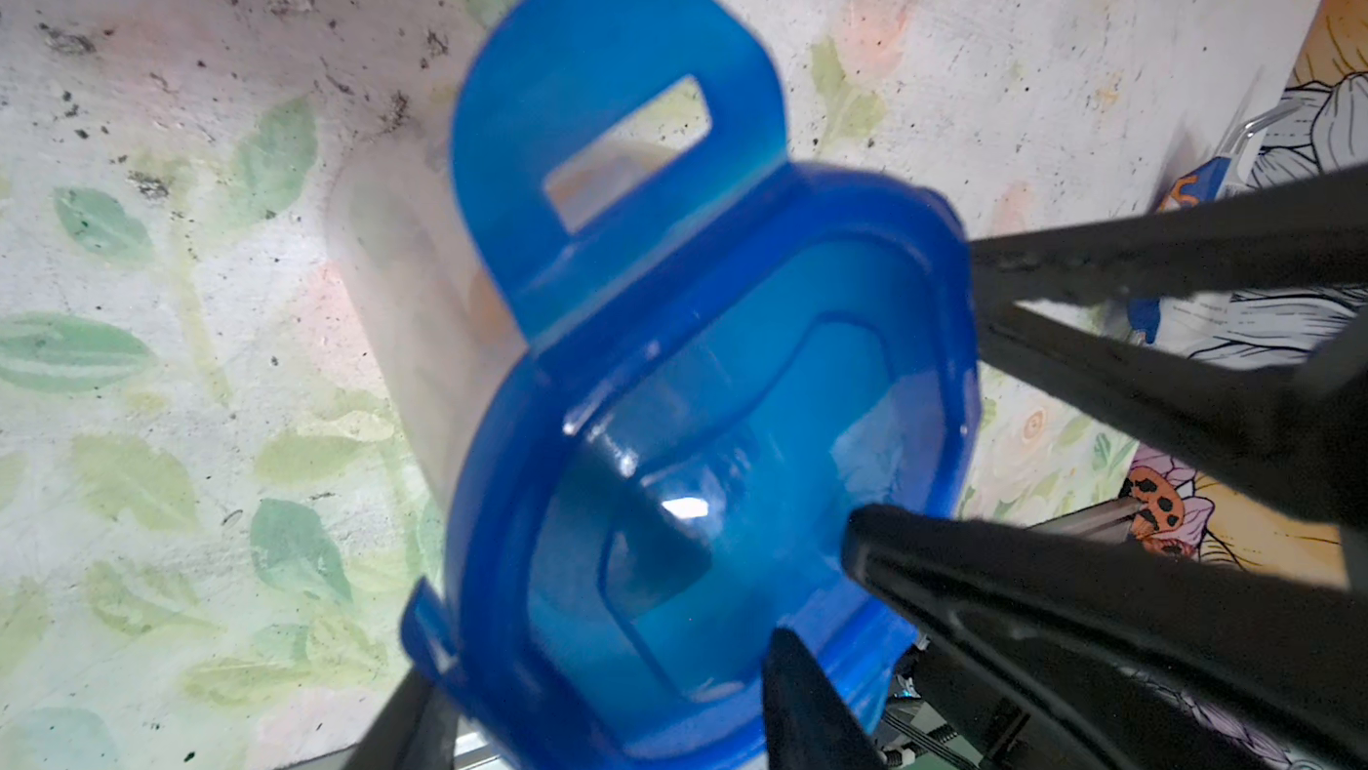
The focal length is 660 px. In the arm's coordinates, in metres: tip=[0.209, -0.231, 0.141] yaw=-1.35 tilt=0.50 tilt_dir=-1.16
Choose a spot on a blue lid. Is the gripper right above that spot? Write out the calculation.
Blue lid: pixel (570, 655)
Spot straight below the gripper: (618, 673)
Error right in the image ≈ -0.007 m
Error up in the image ≈ 0.008 m
Image right, in the arm's axes = (cos(yaw), sin(yaw)) = (cos(-1.35), sin(-1.35)) = (0.219, -0.976)
Image up, in the arm's axes = (-sin(yaw), cos(yaw)) = (0.976, 0.219)
Move = error right × image right + error up × image up = -0.007 × (0.219, -0.976) + 0.008 × (0.976, 0.219) = (0.006, 0.009) m
Goal = tip + move = (0.209, -0.231) + (0.006, 0.009) = (0.215, -0.222) m
Distance to move = √(0.006² + 0.009²) = 0.011 m
Lined up (within 0.02 m)? 0.011 < 0.02, so yes
